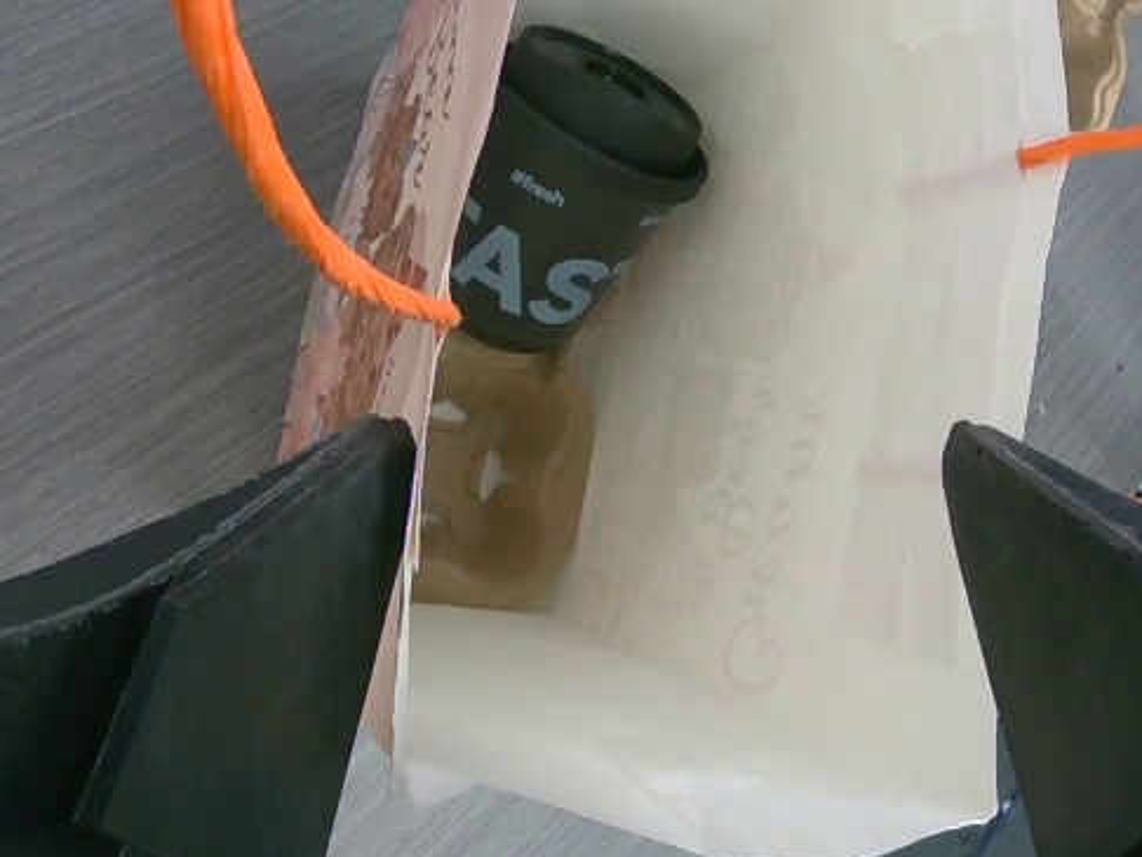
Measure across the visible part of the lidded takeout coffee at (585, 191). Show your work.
Physical size ≈ 11.5 cm
Edge pixels: (541, 353), (623, 54)
Size in pixels = √((623 − 541)² + (353 − 54)²) = 310 px
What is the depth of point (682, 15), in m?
0.311
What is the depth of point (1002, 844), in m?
0.517
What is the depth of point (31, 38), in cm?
33.8
